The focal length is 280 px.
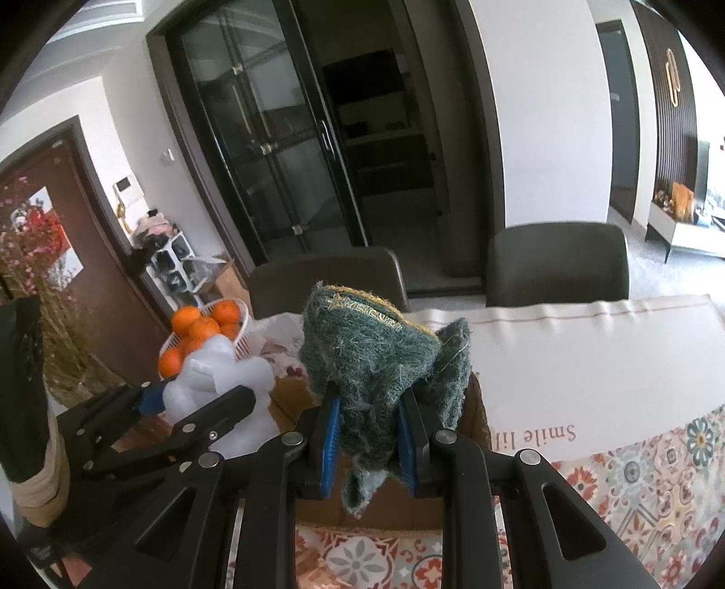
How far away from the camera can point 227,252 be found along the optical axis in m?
1.595

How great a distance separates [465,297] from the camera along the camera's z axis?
1.529 m

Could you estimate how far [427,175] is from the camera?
107.79 inches

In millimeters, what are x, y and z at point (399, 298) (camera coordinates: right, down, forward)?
(63, -27, 540)

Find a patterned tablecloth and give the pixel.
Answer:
(635, 475)

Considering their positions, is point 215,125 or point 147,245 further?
point 147,245

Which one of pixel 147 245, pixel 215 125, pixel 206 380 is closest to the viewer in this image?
pixel 206 380

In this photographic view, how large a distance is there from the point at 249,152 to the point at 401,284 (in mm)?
1286

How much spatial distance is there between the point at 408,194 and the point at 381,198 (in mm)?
316

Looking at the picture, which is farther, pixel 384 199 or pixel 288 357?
pixel 384 199

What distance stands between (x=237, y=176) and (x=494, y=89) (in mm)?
1391

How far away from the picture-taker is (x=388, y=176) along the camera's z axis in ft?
9.317

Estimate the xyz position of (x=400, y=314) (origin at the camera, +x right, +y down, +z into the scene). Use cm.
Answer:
(1.5, 0.1, 12.3)

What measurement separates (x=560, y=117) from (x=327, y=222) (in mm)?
1311

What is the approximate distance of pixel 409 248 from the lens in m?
2.057

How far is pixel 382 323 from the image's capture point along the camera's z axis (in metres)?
0.118

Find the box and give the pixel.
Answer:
(385, 503)

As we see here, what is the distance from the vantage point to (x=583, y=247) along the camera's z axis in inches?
17.62

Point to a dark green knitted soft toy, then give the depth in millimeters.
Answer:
[375, 362], 109 millimeters

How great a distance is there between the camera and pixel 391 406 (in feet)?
0.320
